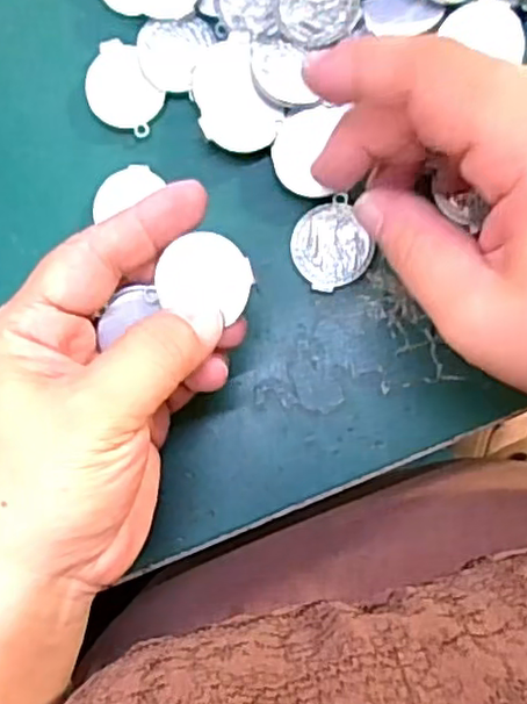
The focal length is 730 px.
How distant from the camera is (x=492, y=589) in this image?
0.19m

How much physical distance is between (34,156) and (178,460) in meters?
0.13

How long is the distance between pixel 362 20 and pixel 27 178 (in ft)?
0.44

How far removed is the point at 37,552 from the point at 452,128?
15.4 cm

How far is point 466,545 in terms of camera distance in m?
0.27

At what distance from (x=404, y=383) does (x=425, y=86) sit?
4.20 inches

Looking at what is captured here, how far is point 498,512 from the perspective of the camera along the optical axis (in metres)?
0.28

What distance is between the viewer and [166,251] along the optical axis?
0.23 m

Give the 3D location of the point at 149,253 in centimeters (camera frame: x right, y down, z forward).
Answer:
(-3.6, -2.9, 23.2)

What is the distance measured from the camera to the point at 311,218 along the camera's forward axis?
0.28 meters

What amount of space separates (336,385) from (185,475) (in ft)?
0.21

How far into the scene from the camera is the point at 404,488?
0.31 m

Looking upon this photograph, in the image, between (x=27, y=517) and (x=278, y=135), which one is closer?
(x=27, y=517)

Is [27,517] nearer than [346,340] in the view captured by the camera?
Yes

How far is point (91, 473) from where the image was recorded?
193mm

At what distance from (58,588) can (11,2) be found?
227 millimetres

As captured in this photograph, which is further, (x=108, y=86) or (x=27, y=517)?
(x=108, y=86)

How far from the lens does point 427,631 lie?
6.96 inches

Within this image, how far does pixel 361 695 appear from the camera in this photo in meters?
0.16

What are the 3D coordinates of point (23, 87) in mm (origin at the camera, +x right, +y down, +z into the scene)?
(-93, -99, 296)

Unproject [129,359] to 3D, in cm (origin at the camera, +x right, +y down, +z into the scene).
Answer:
(-3.7, 0.3, 20.2)
